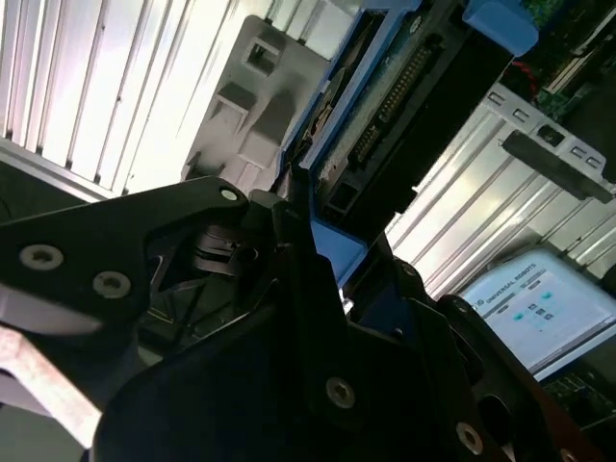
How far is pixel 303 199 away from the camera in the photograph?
126 mm

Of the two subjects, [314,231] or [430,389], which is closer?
[430,389]

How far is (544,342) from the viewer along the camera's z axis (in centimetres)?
57.8

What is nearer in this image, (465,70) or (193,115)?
(465,70)

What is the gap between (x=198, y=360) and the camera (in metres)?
0.07

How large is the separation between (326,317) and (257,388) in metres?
0.02

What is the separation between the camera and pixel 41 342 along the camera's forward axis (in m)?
0.06

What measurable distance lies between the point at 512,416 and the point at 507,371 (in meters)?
0.01

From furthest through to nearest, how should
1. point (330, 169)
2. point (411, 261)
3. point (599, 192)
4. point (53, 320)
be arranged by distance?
point (411, 261)
point (599, 192)
point (330, 169)
point (53, 320)

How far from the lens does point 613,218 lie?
1.599 ft

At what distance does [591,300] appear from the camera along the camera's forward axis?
52.3 centimetres

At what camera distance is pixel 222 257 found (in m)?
0.11

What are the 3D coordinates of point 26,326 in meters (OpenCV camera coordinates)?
(-0.045, 0.016, 0.061)

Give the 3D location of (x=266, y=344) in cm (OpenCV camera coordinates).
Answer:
(-0.8, 2.2, 7.4)

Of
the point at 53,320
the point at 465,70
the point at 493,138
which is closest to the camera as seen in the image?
the point at 53,320

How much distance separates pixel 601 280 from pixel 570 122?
272mm

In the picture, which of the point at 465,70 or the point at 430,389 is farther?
the point at 465,70

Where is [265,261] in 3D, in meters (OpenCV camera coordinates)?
(-0.012, 0.009, 0.112)

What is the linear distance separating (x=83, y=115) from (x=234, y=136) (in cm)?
19.6

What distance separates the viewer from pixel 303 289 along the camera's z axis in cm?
8.2

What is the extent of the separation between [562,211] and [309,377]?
1.776 feet

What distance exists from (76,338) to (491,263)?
0.56 m

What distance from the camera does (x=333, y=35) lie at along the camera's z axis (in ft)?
1.32
